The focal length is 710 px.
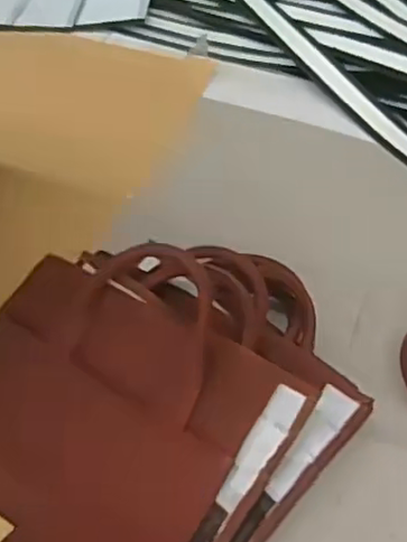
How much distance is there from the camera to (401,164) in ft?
2.377

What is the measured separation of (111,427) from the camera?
1.648 feet

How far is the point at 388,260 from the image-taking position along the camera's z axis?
0.652m

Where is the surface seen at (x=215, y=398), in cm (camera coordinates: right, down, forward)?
(0.9, 8.7, 49.2)

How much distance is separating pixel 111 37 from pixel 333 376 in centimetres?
53.9

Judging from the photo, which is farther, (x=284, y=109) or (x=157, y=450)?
(x=284, y=109)

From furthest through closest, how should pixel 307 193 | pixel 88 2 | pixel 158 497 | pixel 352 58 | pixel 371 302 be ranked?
1. pixel 88 2
2. pixel 352 58
3. pixel 307 193
4. pixel 371 302
5. pixel 158 497

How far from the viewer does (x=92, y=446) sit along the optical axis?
1.631 feet

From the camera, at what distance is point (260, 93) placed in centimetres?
80.0

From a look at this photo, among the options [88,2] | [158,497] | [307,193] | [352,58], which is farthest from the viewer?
[88,2]

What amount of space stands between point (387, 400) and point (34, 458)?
268 millimetres

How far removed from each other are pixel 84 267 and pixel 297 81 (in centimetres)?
37.0

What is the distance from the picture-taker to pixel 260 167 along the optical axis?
2.414 feet

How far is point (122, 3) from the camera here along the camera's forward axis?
35.13 inches

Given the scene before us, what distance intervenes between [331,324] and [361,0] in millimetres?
432

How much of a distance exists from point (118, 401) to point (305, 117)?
0.418 metres

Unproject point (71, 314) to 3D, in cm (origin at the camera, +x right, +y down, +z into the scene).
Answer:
(-10.1, 3.3, 55.4)

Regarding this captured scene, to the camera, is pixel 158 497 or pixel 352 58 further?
pixel 352 58

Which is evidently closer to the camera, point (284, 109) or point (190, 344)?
point (190, 344)

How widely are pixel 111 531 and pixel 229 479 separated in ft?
0.265

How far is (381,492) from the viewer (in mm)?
518

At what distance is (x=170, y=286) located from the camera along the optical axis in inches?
23.22

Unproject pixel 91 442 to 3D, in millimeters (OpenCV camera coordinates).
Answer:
(-76, 118, 499)
